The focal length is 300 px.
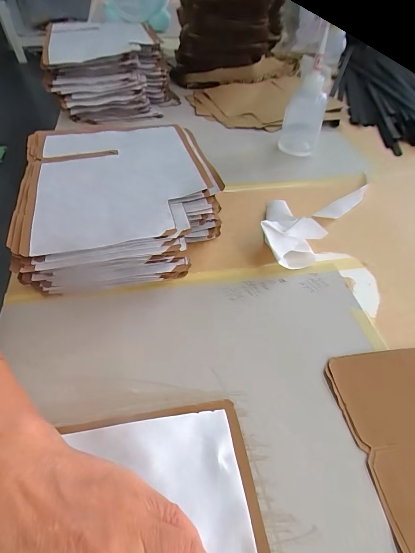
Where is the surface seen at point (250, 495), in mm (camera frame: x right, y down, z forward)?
(31, 156, 215)

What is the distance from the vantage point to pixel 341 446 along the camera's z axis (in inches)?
9.35

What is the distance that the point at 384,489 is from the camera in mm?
220

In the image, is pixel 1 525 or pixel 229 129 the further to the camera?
pixel 229 129

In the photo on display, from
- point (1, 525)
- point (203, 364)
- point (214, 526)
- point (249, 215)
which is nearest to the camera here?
point (1, 525)

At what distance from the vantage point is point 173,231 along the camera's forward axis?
30.0cm

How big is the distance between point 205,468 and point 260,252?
0.24m

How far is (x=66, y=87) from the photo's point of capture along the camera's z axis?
520 millimetres

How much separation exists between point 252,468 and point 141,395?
0.344ft

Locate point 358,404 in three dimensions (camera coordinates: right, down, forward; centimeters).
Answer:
(12.7, 10.8, 25.6)

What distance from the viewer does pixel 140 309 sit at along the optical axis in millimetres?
311

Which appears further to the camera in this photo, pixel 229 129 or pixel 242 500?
pixel 229 129

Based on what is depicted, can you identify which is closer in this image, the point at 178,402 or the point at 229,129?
the point at 178,402

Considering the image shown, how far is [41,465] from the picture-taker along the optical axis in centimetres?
17.0

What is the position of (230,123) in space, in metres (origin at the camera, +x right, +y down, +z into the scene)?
(0.046, -0.312, 0.616)

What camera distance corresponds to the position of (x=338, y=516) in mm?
209

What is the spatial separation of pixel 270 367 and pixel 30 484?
0.19 metres

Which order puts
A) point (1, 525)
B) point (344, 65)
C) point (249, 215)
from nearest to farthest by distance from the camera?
1. point (1, 525)
2. point (249, 215)
3. point (344, 65)

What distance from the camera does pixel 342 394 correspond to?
261mm

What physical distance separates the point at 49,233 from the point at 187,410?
0.20 meters

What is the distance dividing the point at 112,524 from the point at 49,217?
264mm

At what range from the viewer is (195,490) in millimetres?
215

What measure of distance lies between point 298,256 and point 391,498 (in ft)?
0.76
